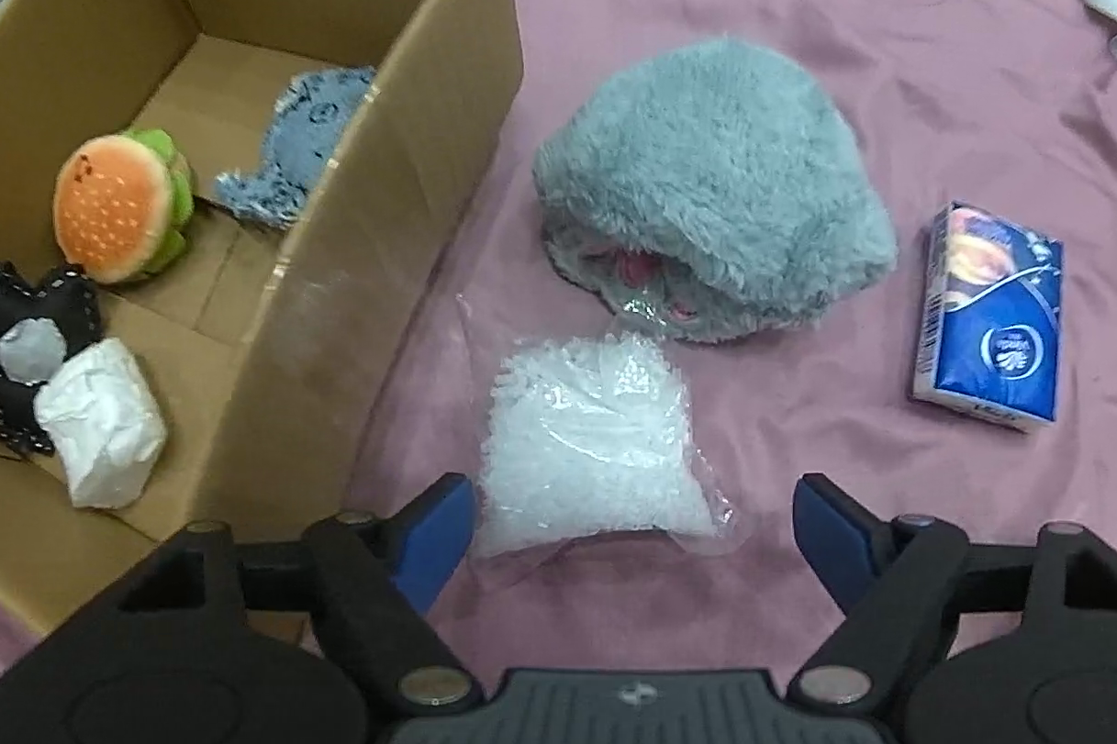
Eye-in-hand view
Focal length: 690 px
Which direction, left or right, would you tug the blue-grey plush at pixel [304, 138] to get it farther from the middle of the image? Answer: Left
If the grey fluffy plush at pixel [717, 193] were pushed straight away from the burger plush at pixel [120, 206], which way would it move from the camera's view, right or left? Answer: Right
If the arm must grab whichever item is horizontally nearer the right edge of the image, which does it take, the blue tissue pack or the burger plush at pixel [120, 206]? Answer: The blue tissue pack
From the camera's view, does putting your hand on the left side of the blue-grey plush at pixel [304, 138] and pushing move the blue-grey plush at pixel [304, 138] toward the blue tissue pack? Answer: Yes
